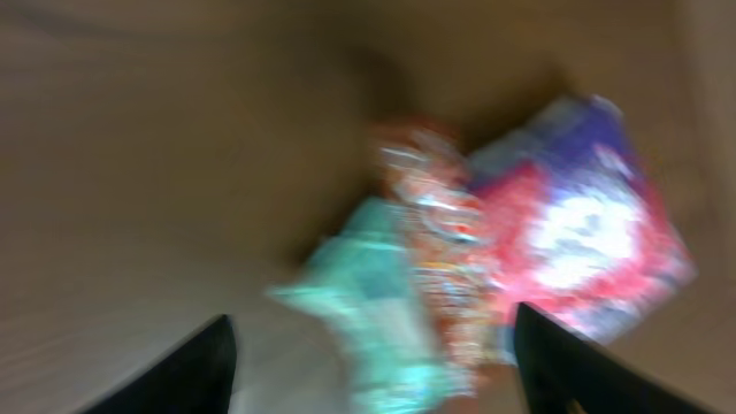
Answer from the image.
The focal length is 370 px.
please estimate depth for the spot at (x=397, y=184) 179 mm
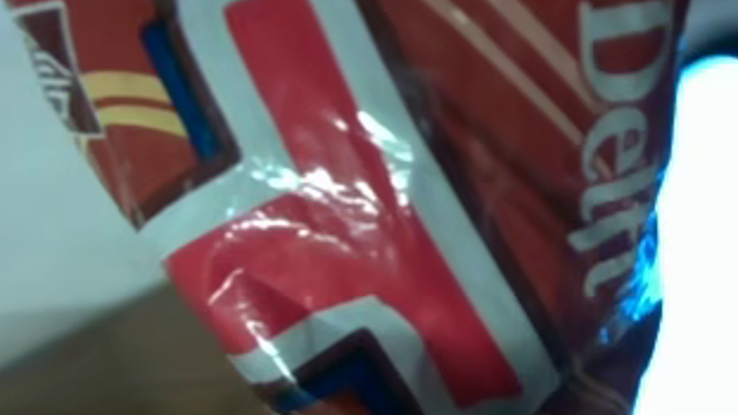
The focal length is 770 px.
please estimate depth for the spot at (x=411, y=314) 65 mm
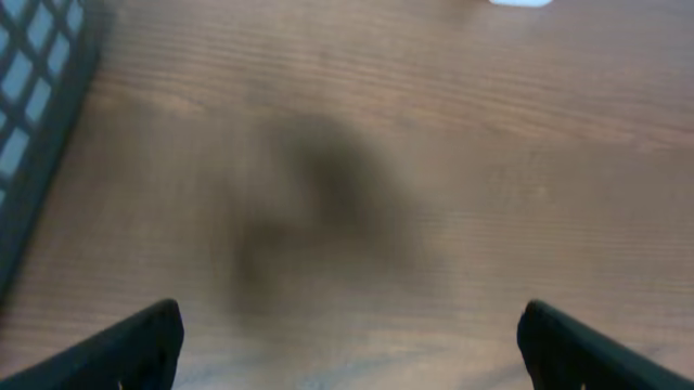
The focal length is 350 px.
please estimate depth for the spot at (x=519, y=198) 304 mm
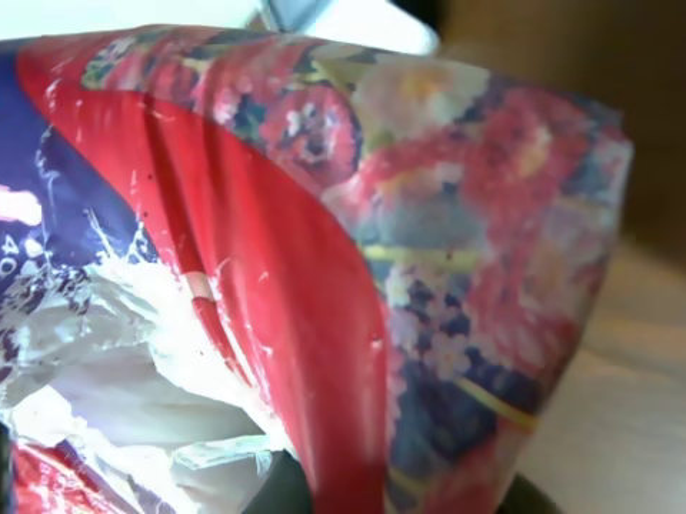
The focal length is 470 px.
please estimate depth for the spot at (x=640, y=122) 172 mm
